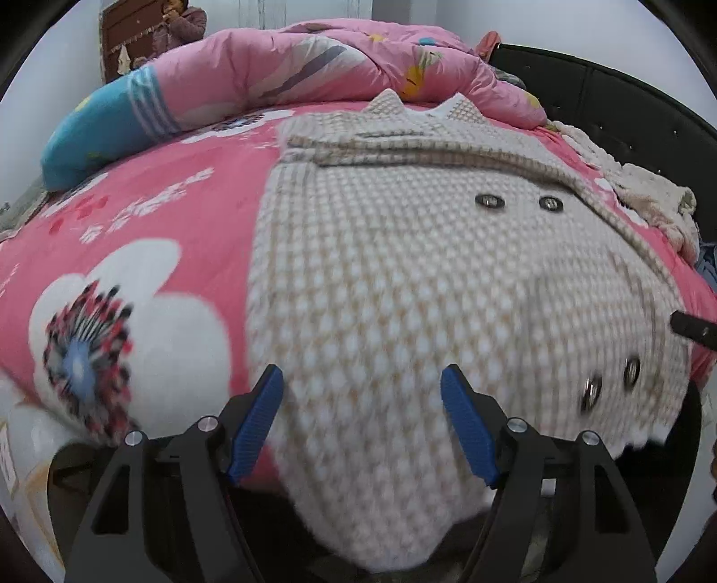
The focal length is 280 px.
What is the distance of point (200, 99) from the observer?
0.43m

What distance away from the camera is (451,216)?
0.630 ft

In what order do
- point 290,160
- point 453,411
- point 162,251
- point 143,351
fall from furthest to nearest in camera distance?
point 290,160
point 162,251
point 143,351
point 453,411

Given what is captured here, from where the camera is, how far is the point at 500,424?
0.247 ft

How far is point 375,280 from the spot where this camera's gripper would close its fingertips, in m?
0.05

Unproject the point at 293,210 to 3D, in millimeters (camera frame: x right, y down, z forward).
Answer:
(-47, -64, 183)

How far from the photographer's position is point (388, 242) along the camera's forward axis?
0.552ft

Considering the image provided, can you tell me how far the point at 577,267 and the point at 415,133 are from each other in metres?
0.23

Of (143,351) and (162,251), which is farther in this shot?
(162,251)

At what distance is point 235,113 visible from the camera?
0.54 m

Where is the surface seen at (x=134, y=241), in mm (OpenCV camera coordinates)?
(-194, -52, 174)

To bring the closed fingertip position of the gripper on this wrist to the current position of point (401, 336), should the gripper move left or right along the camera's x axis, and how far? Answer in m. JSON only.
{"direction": "right", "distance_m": 0.020}

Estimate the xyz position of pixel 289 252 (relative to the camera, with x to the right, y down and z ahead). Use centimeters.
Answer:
(-4.1, -2.8, 15.4)

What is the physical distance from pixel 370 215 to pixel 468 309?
0.09m

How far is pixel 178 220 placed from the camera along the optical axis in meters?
0.19

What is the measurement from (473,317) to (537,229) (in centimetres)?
11.0

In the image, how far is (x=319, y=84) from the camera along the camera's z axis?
1.751ft

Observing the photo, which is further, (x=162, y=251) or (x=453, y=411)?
(x=162, y=251)

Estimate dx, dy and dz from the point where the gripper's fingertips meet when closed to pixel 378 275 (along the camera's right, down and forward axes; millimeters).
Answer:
(10, -49, 18)

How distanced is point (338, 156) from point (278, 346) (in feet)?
0.67

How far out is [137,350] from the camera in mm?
120

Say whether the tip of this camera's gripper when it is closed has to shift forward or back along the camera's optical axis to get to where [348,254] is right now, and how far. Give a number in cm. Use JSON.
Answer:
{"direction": "forward", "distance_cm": 2.7}

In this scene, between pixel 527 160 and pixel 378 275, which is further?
pixel 527 160

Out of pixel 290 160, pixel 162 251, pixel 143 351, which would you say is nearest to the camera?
pixel 143 351

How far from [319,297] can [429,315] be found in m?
0.06

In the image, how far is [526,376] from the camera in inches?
4.77

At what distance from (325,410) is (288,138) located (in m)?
0.26
